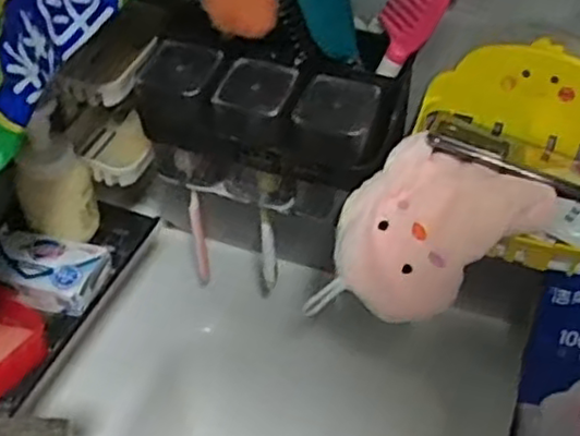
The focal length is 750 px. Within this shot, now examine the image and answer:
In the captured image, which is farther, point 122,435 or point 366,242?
point 122,435

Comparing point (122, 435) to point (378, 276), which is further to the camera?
point (122, 435)

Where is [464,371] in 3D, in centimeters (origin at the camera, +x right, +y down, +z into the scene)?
(19.2, 16.8, 81.0)

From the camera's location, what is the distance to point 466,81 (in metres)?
0.687

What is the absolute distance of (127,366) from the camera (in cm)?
82.7

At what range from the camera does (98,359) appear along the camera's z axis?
81.0 cm

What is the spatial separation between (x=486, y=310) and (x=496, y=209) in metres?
0.277

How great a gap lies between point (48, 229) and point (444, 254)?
1.177 feet

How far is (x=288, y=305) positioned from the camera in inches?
36.31

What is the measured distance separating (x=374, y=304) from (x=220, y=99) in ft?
0.680

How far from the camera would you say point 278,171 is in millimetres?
656

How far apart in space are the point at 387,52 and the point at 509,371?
36.4 centimetres

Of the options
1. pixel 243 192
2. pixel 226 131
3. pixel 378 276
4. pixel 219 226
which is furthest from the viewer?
pixel 219 226

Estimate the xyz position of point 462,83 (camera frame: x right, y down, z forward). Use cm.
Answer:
(15.9, -12.4, 69.0)

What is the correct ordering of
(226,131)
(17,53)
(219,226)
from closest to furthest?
(17,53)
(226,131)
(219,226)

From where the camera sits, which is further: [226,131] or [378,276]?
[226,131]

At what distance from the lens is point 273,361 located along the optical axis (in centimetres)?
89.8

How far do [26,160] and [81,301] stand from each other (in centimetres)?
12.9

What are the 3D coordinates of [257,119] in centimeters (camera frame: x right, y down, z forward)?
(-2.5, -7.9, 61.6)

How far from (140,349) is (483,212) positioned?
42.4 cm

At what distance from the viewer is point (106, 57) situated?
0.782 m

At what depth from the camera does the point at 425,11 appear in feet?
2.154

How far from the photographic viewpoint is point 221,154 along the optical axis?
66.1 cm
